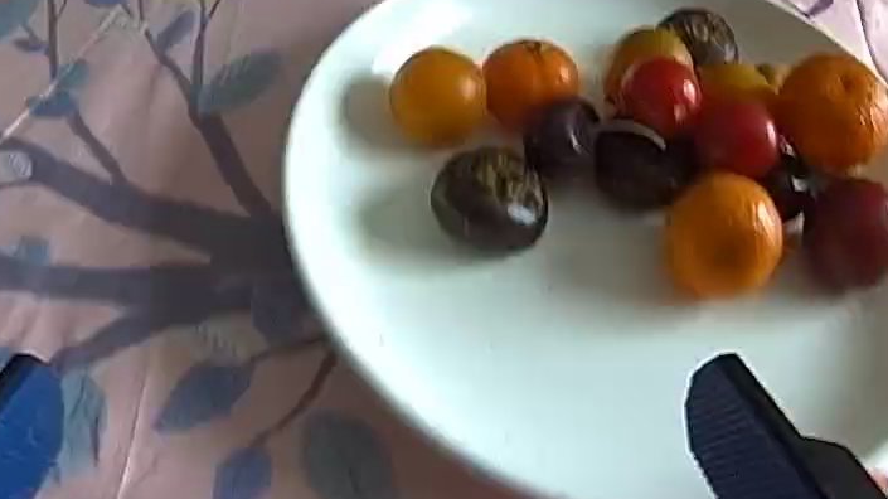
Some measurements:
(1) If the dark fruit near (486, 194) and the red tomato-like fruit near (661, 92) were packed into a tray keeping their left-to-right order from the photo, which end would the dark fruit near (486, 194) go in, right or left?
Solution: left
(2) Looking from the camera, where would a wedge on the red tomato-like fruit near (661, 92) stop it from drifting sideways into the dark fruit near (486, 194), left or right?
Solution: left
